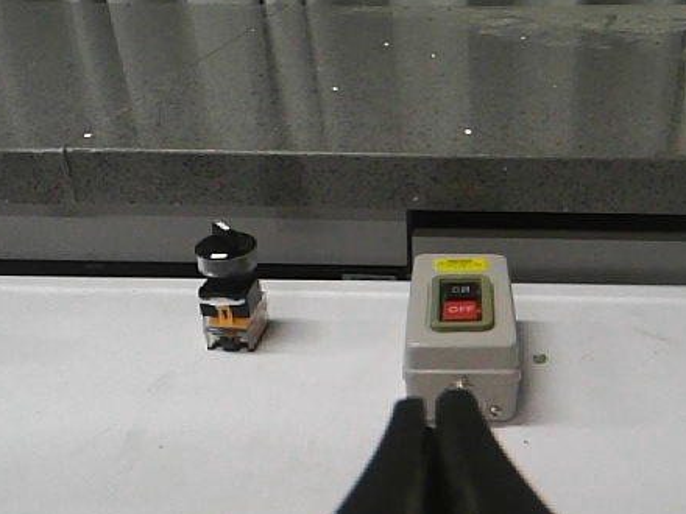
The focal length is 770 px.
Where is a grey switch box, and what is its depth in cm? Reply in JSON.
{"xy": [460, 335], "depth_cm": 38.4}
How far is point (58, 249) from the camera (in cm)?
54.9
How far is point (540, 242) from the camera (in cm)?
52.5
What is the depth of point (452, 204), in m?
0.50
